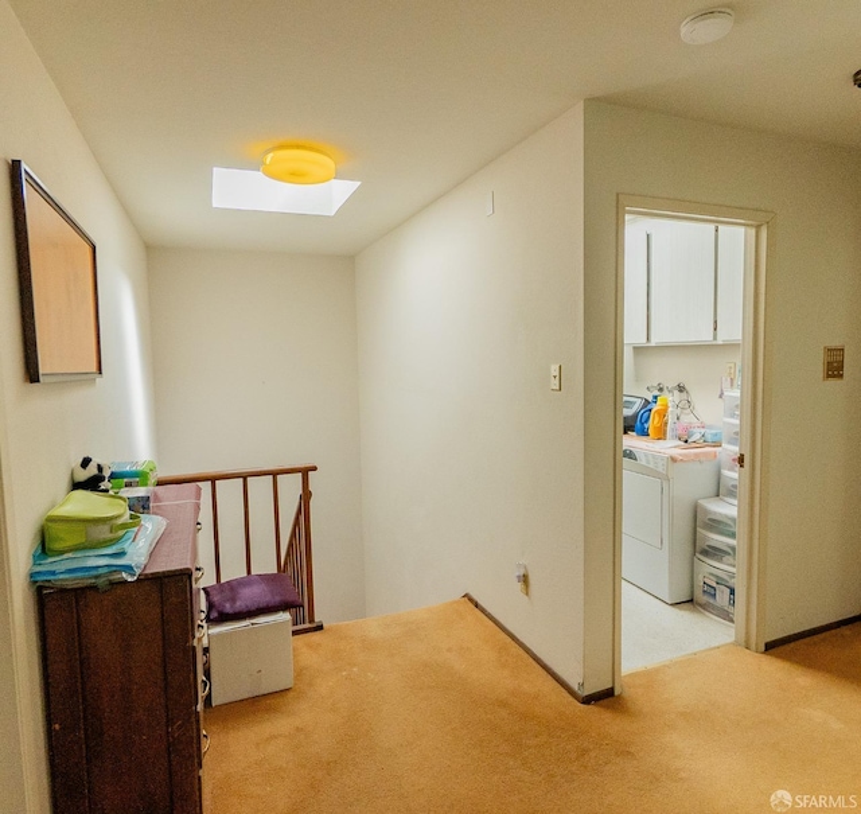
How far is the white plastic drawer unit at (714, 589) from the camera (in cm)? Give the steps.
Edge pixels: (695, 557), (733, 622)
Real size ~ 42.9 cm
Size in the image = sqrt((733 - 695)**2 + (622 - 557)**2) = 75 px
Focal length ~ 560 px
Distance = focal length * real size / size in the image = 560 * 42.9 / 75 = 320.3 cm
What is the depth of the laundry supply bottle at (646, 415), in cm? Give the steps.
Edge pixels: (653, 395), (642, 436)
Real size ~ 30.8 cm
Size in the image = sqrt((653 - 642)**2 + (436 - 395)**2) = 42 px
Distance = focal length * real size / size in the image = 560 * 30.8 / 42 = 410.7 cm
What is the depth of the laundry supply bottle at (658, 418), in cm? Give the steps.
Edge pixels: (660, 395), (656, 440)
Real size ~ 31.0 cm
Size in the image = sqrt((660 - 656)**2 + (440 - 395)**2) = 45 px
Distance = focal length * real size / size in the image = 560 * 31.0 / 45 = 385.8 cm
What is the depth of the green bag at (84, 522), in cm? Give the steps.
Edge pixels: (42, 534), (138, 519)
Real size ~ 26.0 cm
Size in the image = sqrt((138 - 42)**2 + (534 - 519)**2) = 97 px
Distance = focal length * real size / size in the image = 560 * 26.0 / 97 = 150.1 cm
